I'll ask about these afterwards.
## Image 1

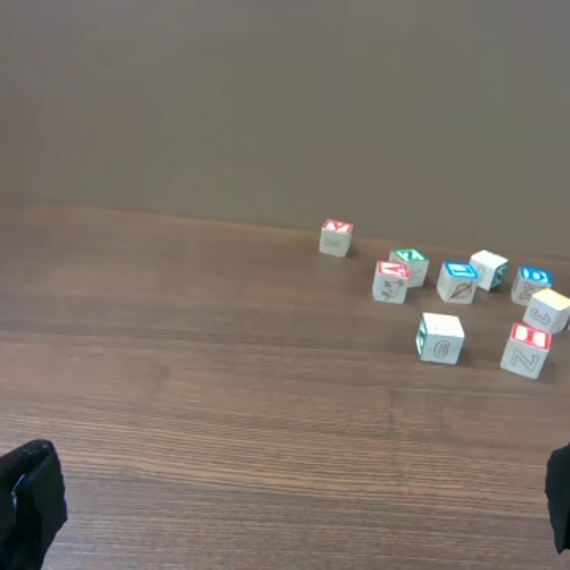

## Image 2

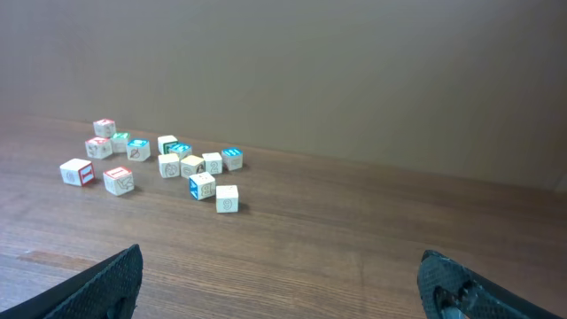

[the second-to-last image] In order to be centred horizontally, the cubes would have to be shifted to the left.
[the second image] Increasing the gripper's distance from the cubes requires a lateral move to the right.
